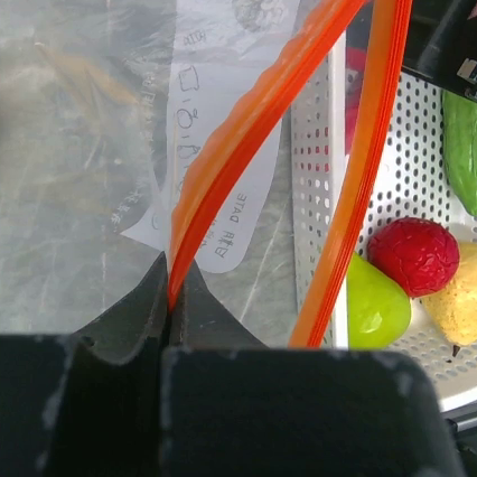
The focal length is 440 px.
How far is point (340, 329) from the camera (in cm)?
28.2
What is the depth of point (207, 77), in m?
0.314
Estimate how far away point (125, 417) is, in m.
0.053
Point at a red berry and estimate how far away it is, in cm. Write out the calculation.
Position in the image: (415, 252)
Endpoints: (385, 226), (449, 280)
Span in pixels = √((449 − 385)² + (280 − 226)²) = 84 px
True span ≈ 6.3 cm
Depth = focal length × true span / span in pixels = 440 × 6.3 / 84 = 33.0 cm
